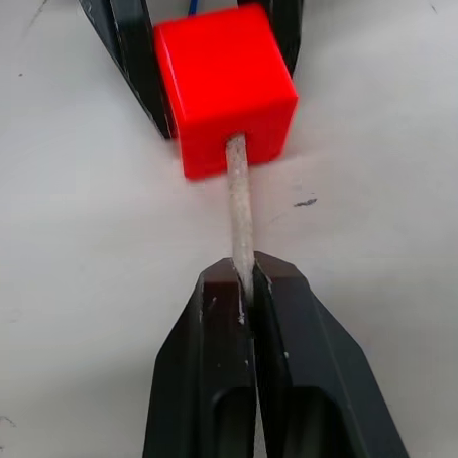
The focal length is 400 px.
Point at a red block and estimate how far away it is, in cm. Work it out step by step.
Position in the image: (228, 83)
Edges: (171, 102), (289, 75)
Size in the image = sqrt((289 - 171)^2 + (102 - 75)^2) = 121 px
Real size: about 2.9 cm
Depth = focal length * real size / size in the image = 400 * 2.9 / 121 = 9.6 cm
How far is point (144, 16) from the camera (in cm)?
9.7
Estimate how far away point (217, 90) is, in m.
0.092
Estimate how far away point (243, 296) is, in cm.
7.4
